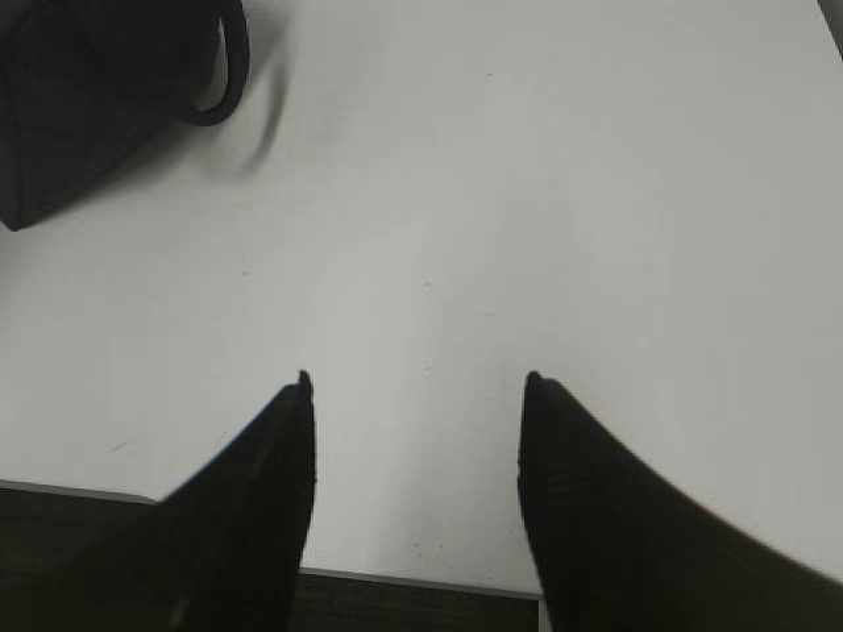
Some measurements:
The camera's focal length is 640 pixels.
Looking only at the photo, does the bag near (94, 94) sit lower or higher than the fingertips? The bag near (94, 94) is higher in the photo.
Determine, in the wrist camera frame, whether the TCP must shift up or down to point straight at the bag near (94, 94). Up, in its own frame.
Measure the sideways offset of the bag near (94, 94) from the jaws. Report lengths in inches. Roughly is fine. 7 inches left, roughly.
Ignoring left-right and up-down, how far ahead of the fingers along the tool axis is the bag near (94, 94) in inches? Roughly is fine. 11 inches or so.
